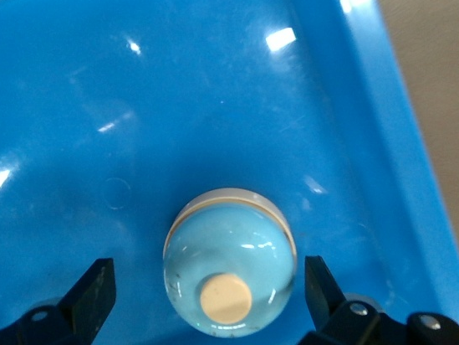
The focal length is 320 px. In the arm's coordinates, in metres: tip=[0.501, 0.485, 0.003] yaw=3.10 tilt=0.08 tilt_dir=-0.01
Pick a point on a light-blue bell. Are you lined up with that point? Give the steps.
Light-blue bell: pixel (230, 270)
Going straight down, the gripper lands at: (209, 263)
Gap right in the picture ≈ 0.013 m
Gap up in the picture ≈ 0.012 m (as if seen from straight overhead; perspective puts the point's pixel below the landing spot)
Picture right, in the arm's axes = (cos(yaw), sin(yaw)) = (cos(3.10), sin(3.10)) = (-0.999, 0.042)
Picture up, in the arm's axes = (-sin(yaw), cos(yaw)) = (-0.042, -0.999)
Move = gap right * picture right + gap up * picture up = 0.013 * (-0.999, 0.042) + 0.012 * (-0.042, -0.999) = (-0.013, -0.011) m
Goal = tip + move = (0.501, 0.485) + (-0.013, -0.011) = (0.488, 0.474) m
Length of the move = sqrt((-0.013)^2 + (-0.011)^2) = 0.017 m
Lined up (within 0.02 m)? 0.017 < 0.02, so yes
